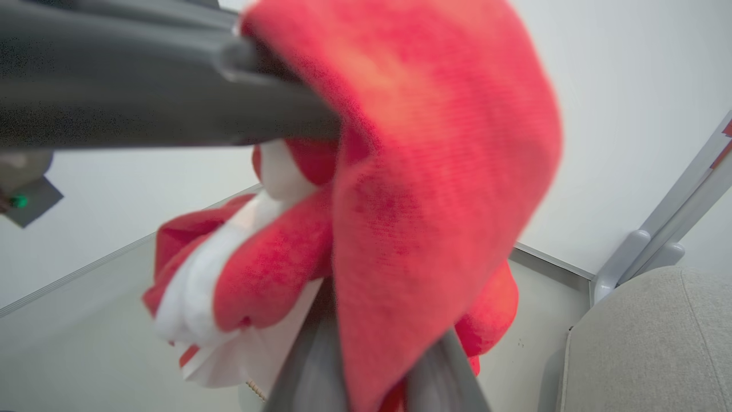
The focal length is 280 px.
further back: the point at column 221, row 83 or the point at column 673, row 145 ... the point at column 673, row 145
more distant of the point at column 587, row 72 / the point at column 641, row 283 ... the point at column 587, row 72
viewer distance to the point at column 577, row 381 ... 38.5 cm
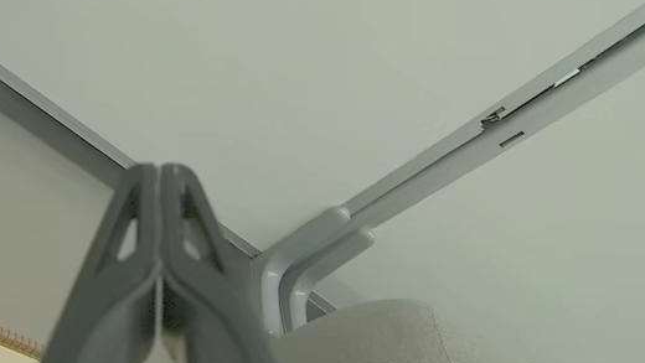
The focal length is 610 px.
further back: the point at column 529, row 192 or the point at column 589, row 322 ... the point at column 589, row 322
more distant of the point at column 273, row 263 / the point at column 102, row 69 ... the point at column 273, row 263
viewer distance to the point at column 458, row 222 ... 104.5 cm
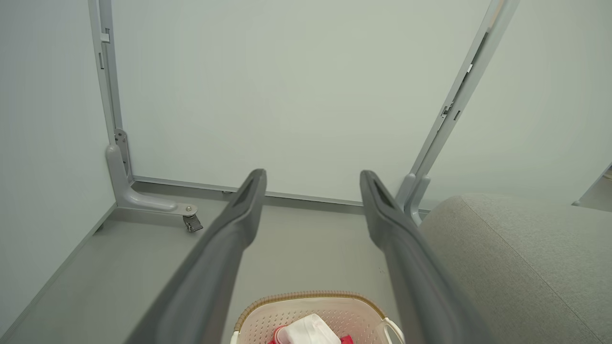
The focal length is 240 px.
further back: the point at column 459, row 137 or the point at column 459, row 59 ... the point at column 459, row 137
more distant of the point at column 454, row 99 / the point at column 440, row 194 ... the point at column 440, row 194
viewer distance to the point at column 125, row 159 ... 69.3 cm
